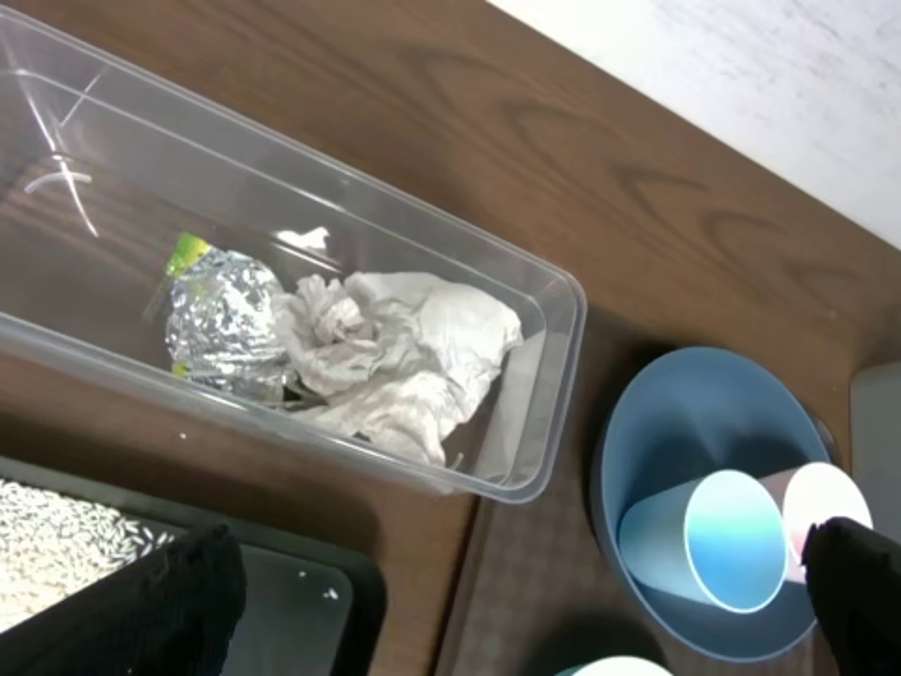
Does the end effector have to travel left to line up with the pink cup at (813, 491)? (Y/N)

N

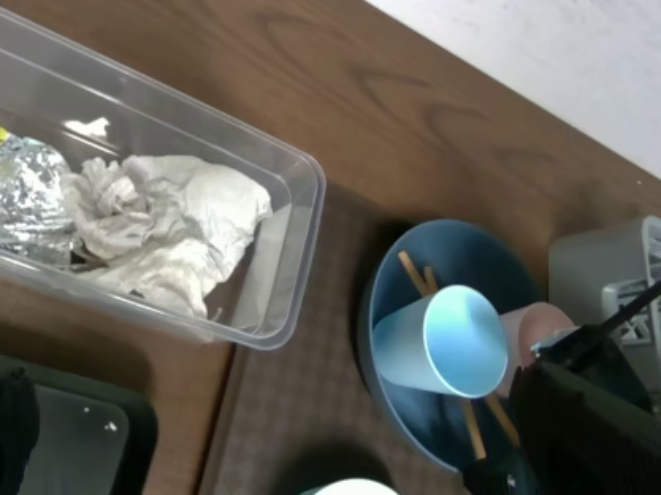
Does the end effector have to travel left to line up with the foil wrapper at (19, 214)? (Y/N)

Y

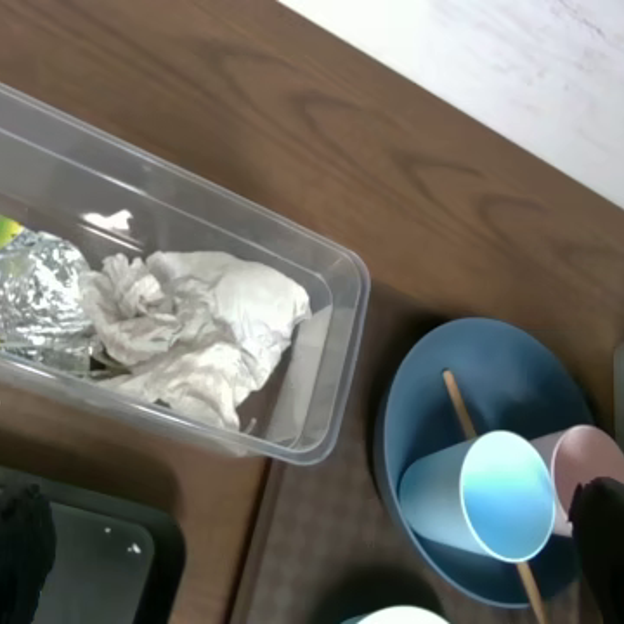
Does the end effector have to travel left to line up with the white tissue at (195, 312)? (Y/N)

Y

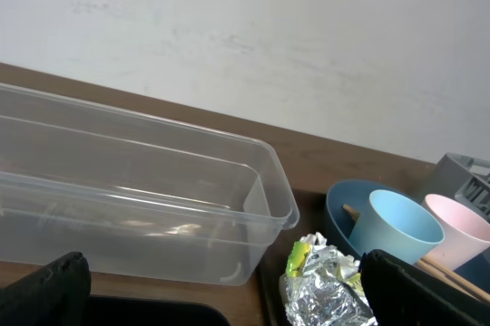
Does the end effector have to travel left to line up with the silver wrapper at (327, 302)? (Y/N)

N

